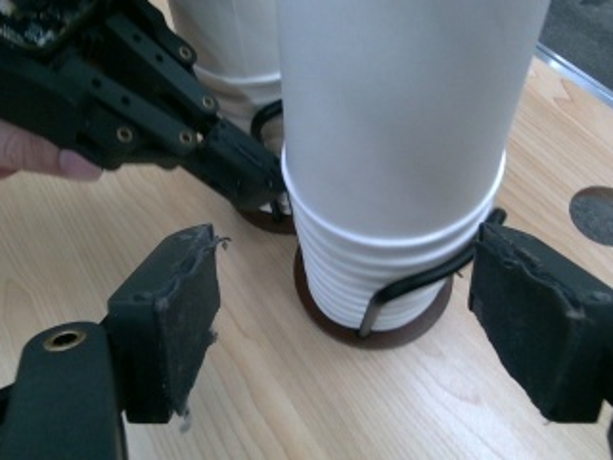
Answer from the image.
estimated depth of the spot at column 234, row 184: 17.2 cm
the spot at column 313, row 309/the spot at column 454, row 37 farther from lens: The spot at column 313, row 309
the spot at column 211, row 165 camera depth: 16.6 cm
